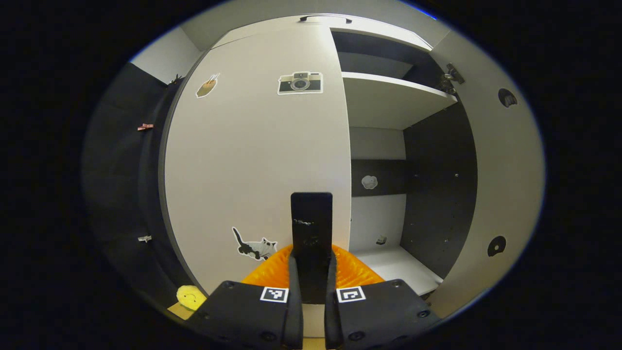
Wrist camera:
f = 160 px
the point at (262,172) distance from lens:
15.4 centimetres.
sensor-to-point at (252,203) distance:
15.6 centimetres.
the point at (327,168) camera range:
15.2 centimetres.
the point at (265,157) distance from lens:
15.4 centimetres.
